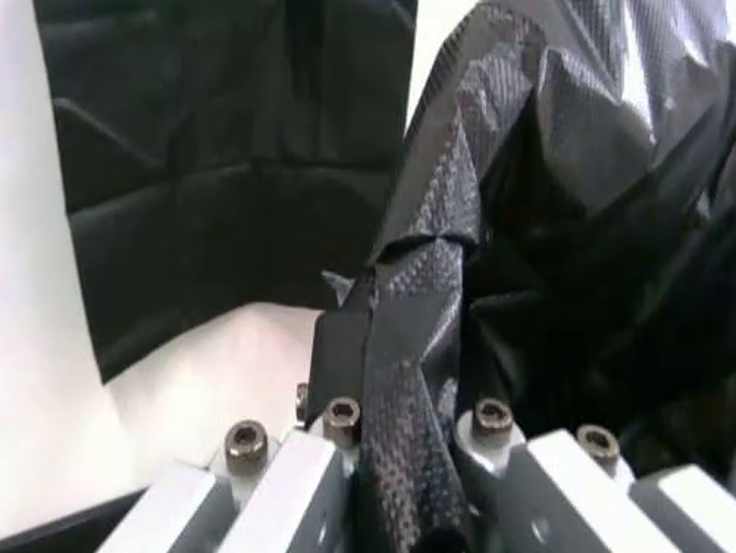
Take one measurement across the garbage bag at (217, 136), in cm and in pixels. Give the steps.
Actual size ~ 28.3 cm
Edge pixels: (62, 162), (405, 105)
Apparent size = sqrt((405 - 62)**2 + (162 - 105)**2) = 348 px
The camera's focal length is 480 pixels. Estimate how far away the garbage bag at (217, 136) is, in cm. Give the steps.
Depth = focal length * actual size / apparent size = 480 * 28.3 / 348 = 39.0 cm
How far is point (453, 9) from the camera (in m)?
0.500
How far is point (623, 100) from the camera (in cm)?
12.4
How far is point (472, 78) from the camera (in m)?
0.123
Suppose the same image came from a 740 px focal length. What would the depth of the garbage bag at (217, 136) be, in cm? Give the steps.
Depth = focal length * actual size / apparent size = 740 * 28.3 / 348 = 60.2 cm
